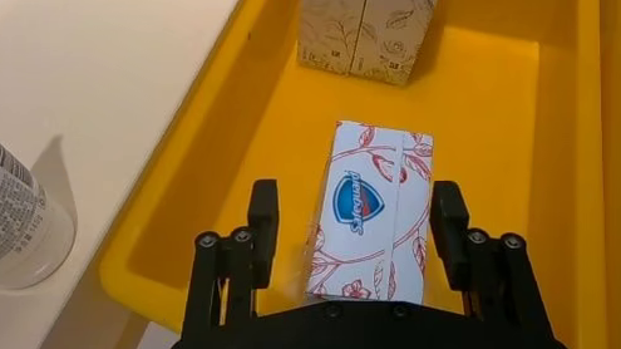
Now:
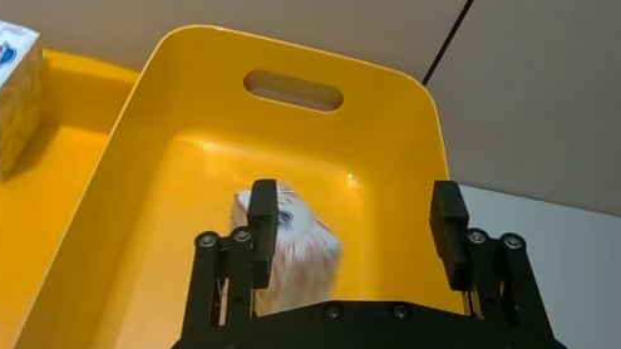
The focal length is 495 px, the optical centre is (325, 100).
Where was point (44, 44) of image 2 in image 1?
out of view
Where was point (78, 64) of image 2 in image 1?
out of view
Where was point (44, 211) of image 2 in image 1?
[455, 123]
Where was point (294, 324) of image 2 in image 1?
on the gripper
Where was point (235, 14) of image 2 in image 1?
out of view
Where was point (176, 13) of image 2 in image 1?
out of view
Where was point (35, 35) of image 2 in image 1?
out of view
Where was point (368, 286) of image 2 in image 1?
out of view
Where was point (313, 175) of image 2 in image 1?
out of view
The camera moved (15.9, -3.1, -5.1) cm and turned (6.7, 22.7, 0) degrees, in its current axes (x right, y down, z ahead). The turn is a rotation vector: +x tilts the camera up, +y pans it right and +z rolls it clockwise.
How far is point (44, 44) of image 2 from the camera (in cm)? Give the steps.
Match in image 1: out of view, so can't triangulate
Estimated depth ≈ 38.0 cm
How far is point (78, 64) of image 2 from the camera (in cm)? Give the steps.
Match in image 1: out of view, so can't triangulate
Estimated depth ≈ 35.8 cm
